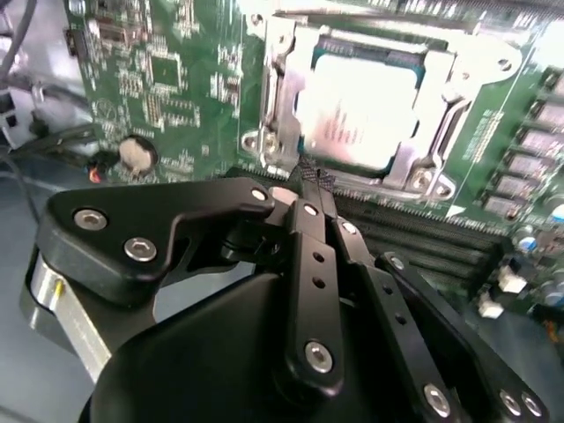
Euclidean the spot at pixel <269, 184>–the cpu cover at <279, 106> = 4.4cm
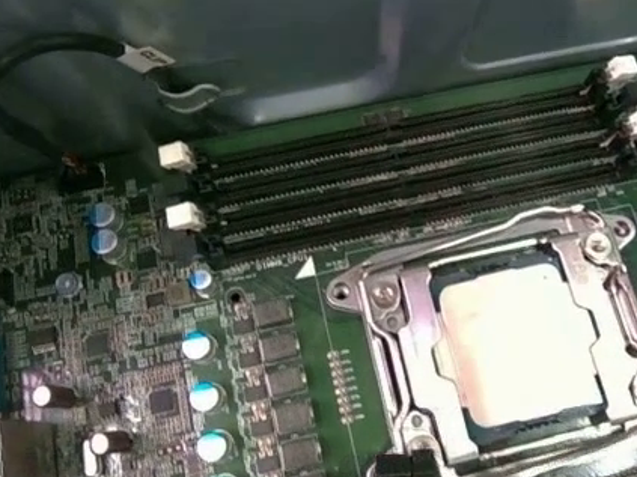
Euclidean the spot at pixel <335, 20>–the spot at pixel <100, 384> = 12.6cm
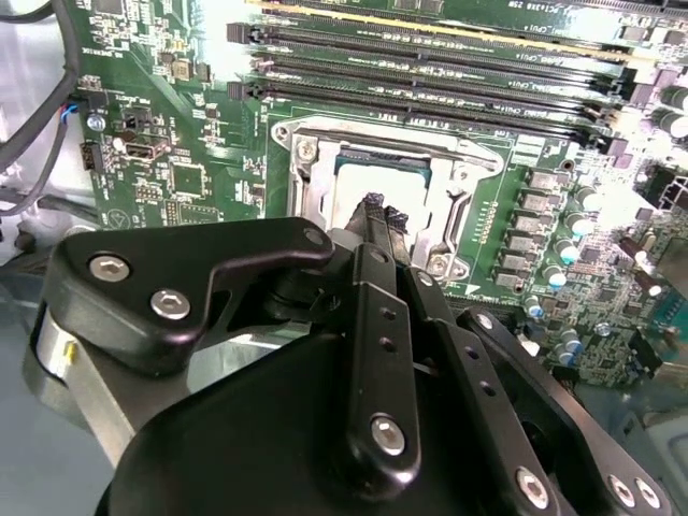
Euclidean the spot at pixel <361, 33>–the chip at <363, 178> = 5.8cm
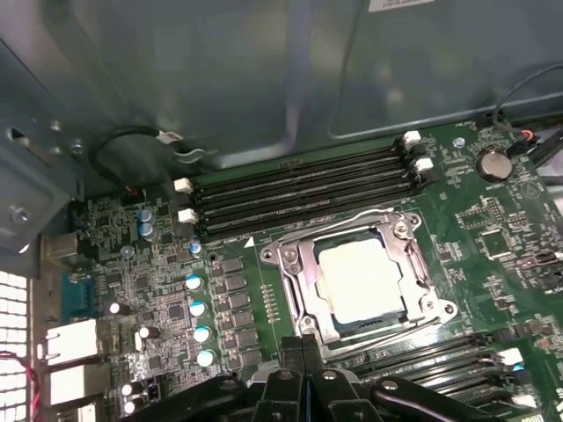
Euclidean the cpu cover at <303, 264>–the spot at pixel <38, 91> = 14.9cm
